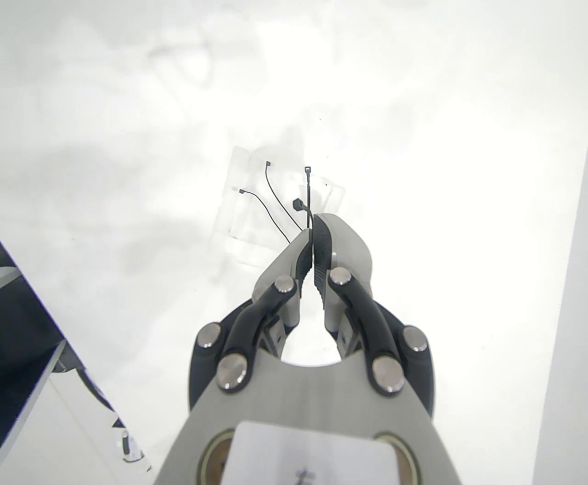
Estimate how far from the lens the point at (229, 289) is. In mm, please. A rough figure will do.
229 mm.
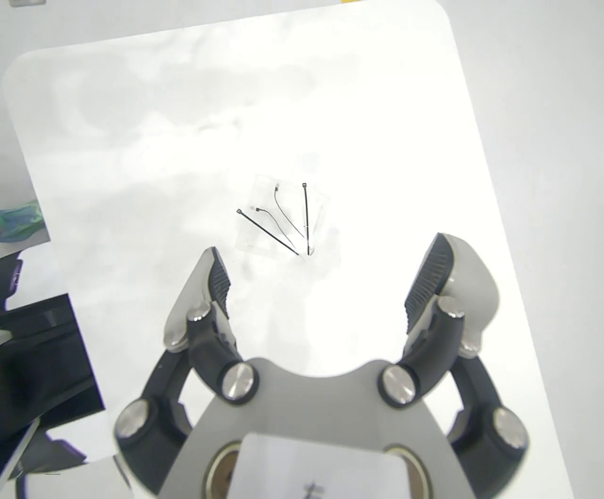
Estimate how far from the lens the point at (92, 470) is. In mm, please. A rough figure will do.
254 mm.
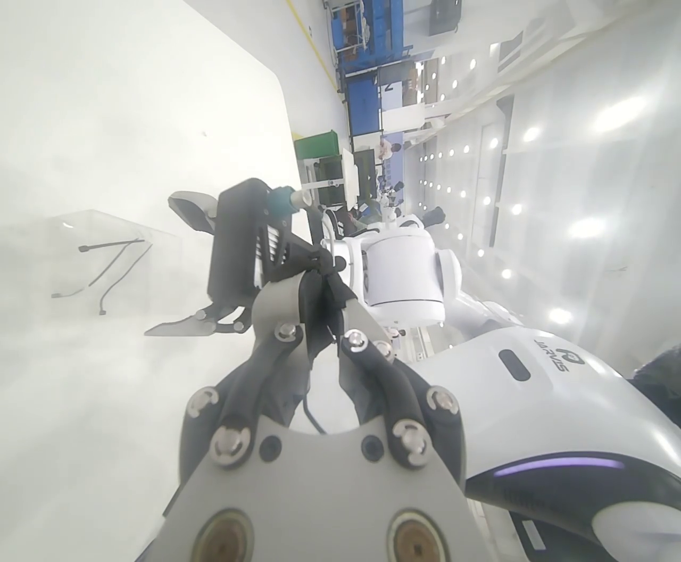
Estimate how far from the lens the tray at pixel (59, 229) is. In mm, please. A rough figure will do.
209 mm.
